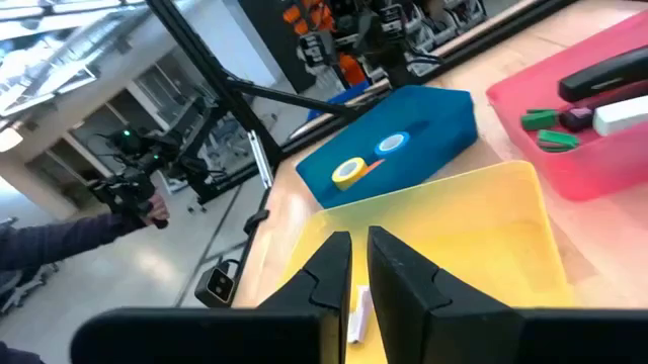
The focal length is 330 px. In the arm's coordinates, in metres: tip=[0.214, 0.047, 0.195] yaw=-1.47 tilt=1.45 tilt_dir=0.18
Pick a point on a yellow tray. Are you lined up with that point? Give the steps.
Yellow tray: at (457, 243)
Spot straight below the gripper: below the image
Gap right in the image ≈ 0.022 m
Gap up in the image ≈ 0.190 m
Image right, in the arm's axes = (cos(yaw), sin(yaw)) = (cos(-1.47), sin(-1.47)) = (0.101, -0.995)
Image up, in the arm's axes = (-sin(yaw), cos(yaw)) = (0.995, 0.101)
Move = gap right · image right + gap up · image up = 0.022 · (0.101, -0.995) + 0.190 · (0.995, 0.101) = (0.191, -0.003) m
Target = tip + move = (0.214, 0.047) + (0.191, -0.003) = (0.405, 0.044) m
Length of the move = √(0.191² + (-0.003)²) = 0.191 m
Lined up (within 0.02 m)? 0.191 ≥ 0.02, so no
